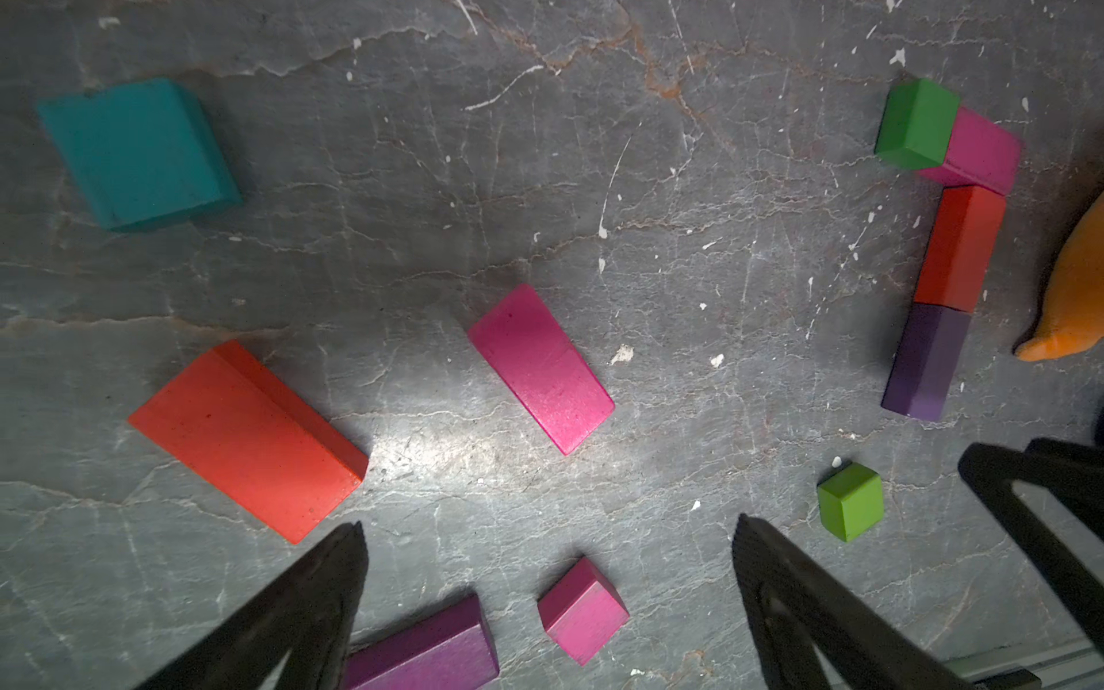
- object length the pink slab block located at 541,367: 2.4 in
- width of the pink slab block located at 541,367: 1.1 in
- measured distance the big red slab block located at 245,439 to the teal square block located at 140,152: 3.1 in
